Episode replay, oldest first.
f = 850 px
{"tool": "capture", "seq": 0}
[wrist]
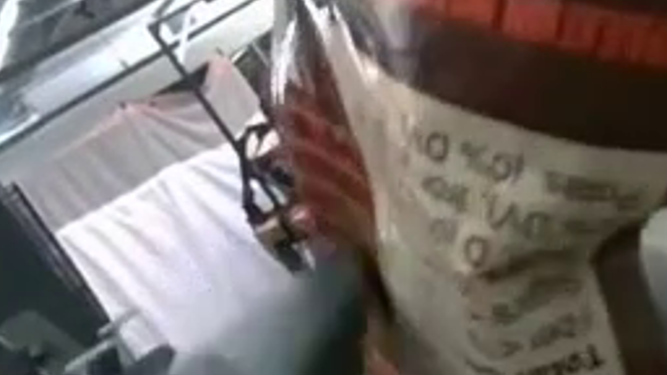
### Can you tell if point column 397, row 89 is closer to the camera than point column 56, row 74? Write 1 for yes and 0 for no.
1

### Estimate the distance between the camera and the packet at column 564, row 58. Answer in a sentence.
That's 6.6cm.

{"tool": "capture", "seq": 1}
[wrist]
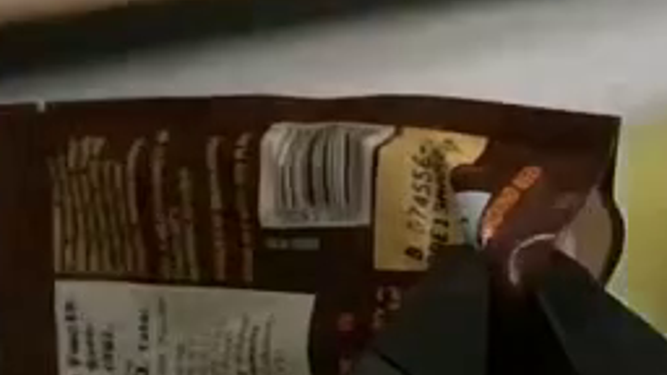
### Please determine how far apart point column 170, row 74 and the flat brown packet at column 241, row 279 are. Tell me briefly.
About 16.2cm apart.

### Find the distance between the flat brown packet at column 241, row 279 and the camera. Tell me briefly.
About 12.8cm from the camera.

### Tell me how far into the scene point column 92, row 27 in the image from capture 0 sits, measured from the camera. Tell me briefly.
Around 502.9cm.

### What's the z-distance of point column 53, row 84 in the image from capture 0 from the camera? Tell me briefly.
Somewhere near 493.5cm.

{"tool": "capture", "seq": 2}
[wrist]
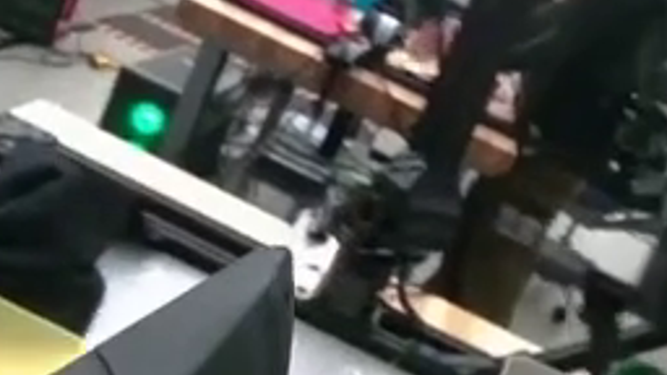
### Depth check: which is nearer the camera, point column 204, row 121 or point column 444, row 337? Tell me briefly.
point column 444, row 337

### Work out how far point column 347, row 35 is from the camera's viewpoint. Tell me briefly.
Looks like 199.6cm.

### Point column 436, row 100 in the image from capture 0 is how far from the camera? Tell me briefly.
7.2cm.

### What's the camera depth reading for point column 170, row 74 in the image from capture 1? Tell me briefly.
27.8cm or so.

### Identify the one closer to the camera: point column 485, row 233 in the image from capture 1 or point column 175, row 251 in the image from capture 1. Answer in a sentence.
Point column 485, row 233 in the image from capture 1 is nearer the lens.

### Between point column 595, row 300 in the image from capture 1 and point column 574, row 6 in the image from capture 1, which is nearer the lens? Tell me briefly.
Point column 595, row 300 in the image from capture 1.

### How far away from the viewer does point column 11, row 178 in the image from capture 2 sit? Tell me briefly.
66.7cm or so.

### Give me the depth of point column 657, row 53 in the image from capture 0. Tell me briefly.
Maybe 6.5cm.

